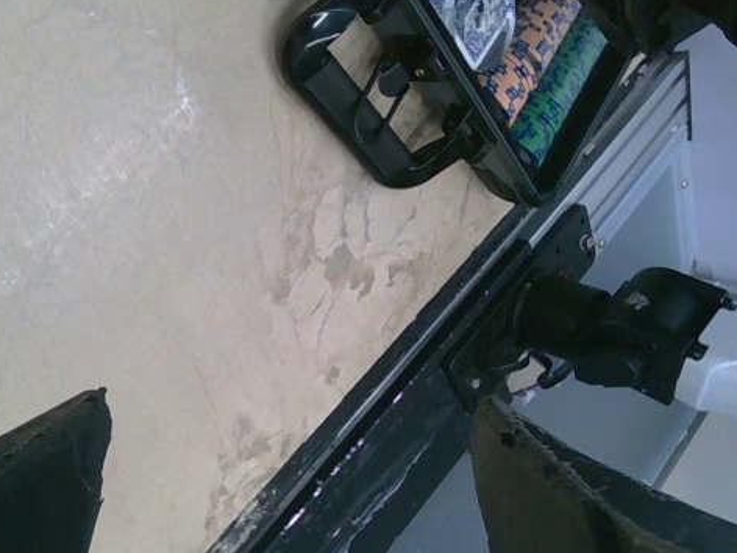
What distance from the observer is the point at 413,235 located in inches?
18.36

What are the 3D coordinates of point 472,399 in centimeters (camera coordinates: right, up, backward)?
(8.4, -10.0, -55.1)

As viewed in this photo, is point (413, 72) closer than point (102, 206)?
No

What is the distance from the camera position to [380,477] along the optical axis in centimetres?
50.5

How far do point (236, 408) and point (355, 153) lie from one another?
166 millimetres

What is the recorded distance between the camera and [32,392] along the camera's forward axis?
0.994 feet

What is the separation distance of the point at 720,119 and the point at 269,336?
534 mm

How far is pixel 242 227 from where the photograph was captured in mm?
364

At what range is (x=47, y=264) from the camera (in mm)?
294

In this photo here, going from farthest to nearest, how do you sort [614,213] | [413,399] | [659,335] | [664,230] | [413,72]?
[664,230] → [614,213] → [413,399] → [659,335] → [413,72]

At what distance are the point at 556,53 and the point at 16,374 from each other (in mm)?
384

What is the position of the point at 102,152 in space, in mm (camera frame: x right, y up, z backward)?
(-121, 56, -298)

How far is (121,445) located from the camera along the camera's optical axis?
1.130 feet

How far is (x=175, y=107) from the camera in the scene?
318mm

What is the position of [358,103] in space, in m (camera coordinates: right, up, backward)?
(-0.006, 0.093, -0.368)

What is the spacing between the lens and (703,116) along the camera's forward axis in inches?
27.48

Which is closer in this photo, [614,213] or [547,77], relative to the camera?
[547,77]

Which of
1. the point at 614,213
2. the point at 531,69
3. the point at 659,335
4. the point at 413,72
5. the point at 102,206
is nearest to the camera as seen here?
the point at 102,206

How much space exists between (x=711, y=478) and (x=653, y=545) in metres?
2.855

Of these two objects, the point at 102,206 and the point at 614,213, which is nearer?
the point at 102,206

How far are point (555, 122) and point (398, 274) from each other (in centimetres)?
14.7

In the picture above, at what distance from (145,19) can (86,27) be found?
2.8cm

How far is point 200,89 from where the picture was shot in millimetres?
325
